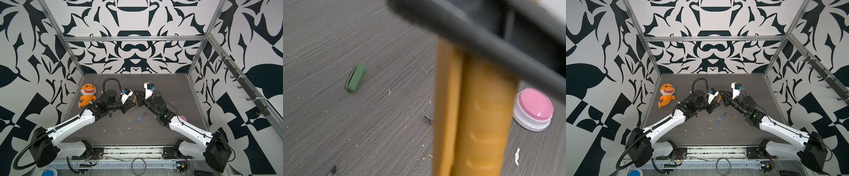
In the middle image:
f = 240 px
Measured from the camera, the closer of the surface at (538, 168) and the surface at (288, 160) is the surface at (288, 160).
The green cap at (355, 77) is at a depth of 0.428 meters.
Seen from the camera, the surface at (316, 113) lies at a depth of 0.377 meters.
